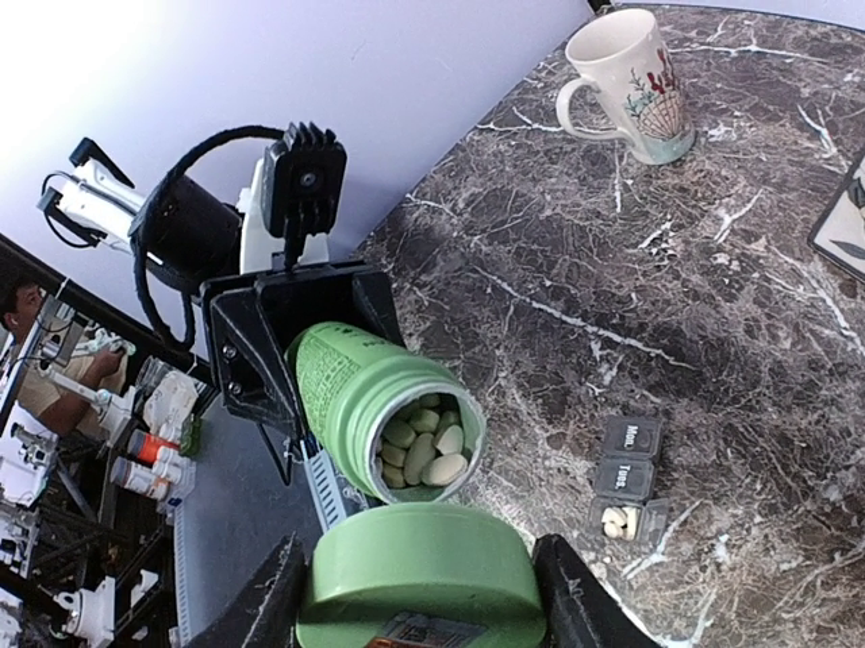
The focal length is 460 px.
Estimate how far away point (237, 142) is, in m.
0.63
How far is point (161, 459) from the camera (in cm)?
74.2
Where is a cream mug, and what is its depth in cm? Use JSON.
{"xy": [619, 57], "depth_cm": 31.3}
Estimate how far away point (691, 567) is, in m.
0.23
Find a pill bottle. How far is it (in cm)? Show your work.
Location: (356, 377)
Edges: (350, 482), (408, 351)
Size in the image = √((408 − 350)² + (482 − 351)²) = 143 px
Physical size ≈ 4.6 cm
Distance from the camera = focal length × physical size / size in the image = 460 × 4.6 / 143 = 14.8 cm
